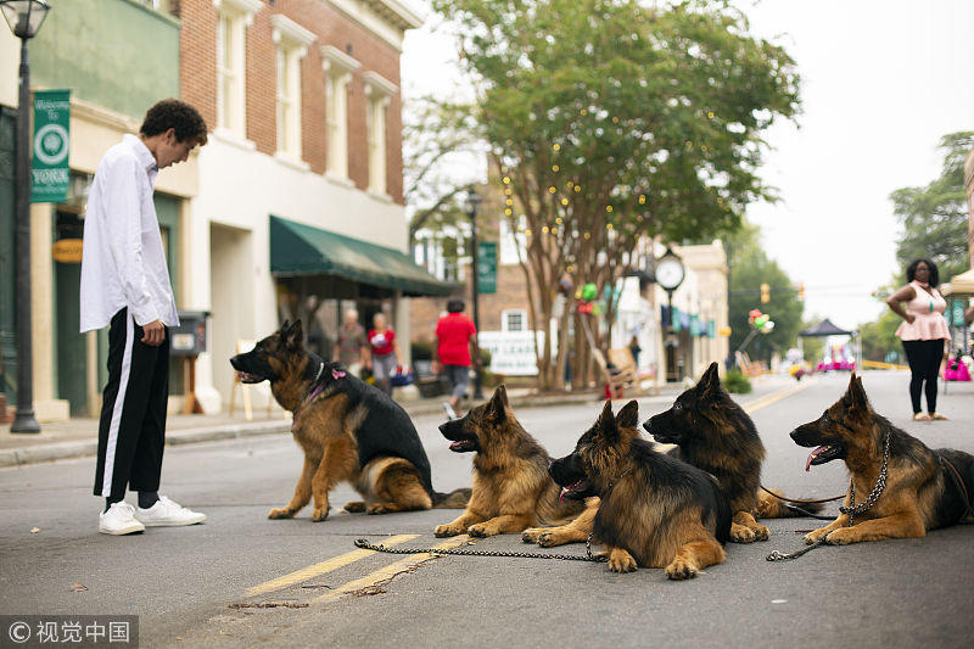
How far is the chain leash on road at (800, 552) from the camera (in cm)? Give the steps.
Endpoints: (765, 559), (828, 544)
True span ≈ 30.2 cm
Span in the image = √((828 − 765)² + (559 − 544)²) = 65 px
Focal length ≈ 1070 px
Distance = focal length × true span / span in the image = 1070 × 30.2 / 65 = 497.1 cm
